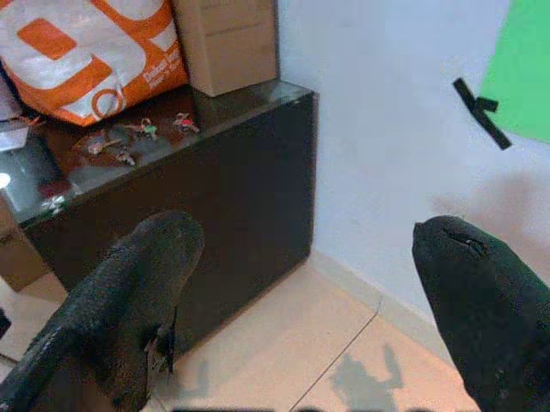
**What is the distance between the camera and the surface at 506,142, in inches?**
Its depth is about 20.1 inches.

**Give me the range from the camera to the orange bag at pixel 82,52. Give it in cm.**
About 59.4 centimetres.

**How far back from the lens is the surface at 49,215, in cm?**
Approximately 47.7 centimetres.

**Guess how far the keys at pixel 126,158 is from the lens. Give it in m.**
Maybe 0.561 metres.

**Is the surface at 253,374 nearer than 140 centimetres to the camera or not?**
yes

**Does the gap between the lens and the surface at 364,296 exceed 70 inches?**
no

